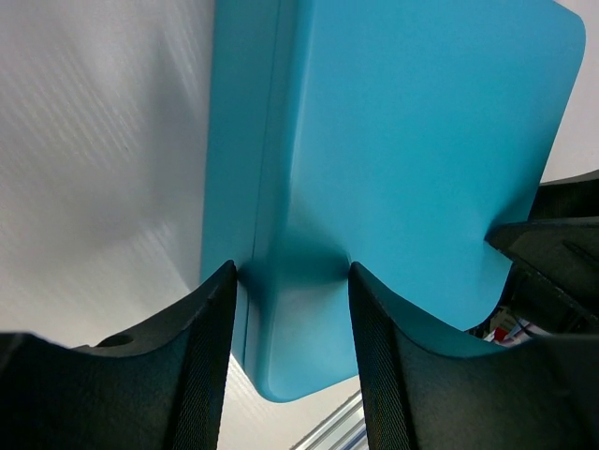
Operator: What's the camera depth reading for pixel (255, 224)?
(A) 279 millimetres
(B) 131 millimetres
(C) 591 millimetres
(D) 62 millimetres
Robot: B
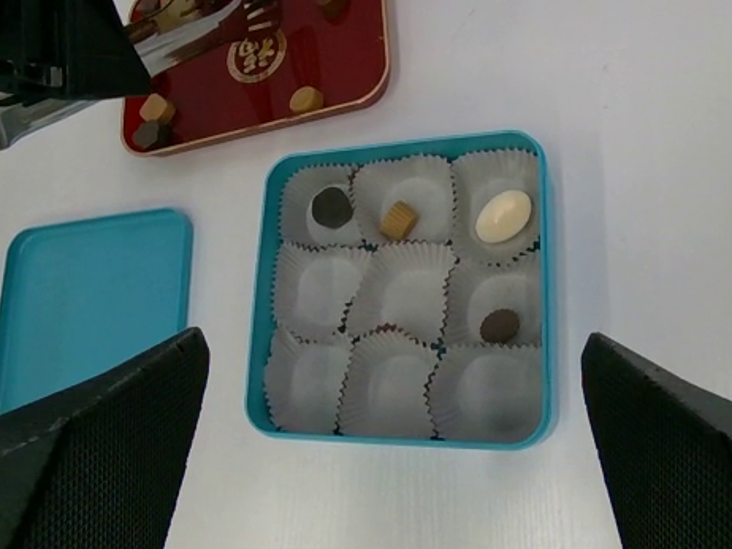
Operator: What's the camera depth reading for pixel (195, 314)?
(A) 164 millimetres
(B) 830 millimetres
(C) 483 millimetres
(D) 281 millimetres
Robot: C
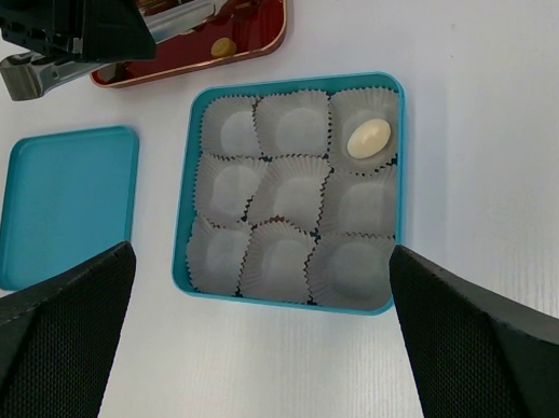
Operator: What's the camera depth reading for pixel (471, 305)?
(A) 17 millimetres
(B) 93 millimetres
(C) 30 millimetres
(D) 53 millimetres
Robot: B
